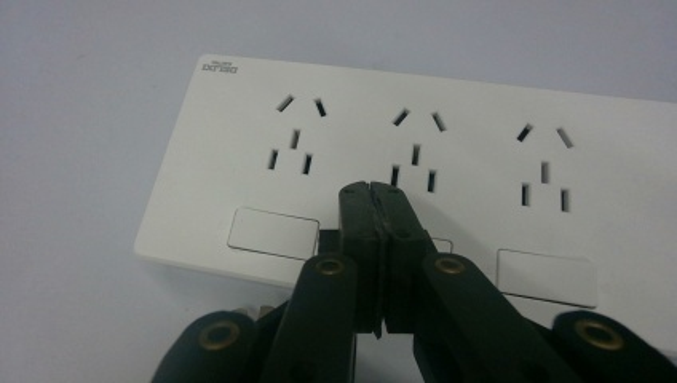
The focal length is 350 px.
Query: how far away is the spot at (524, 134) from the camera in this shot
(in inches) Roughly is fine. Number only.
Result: 5
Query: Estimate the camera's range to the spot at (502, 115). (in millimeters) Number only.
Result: 125
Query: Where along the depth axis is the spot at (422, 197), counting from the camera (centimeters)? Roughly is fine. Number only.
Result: 12
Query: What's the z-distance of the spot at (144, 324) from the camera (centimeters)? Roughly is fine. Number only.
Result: 14
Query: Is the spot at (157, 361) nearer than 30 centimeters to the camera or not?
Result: yep
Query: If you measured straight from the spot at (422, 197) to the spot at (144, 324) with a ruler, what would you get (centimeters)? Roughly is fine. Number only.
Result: 12
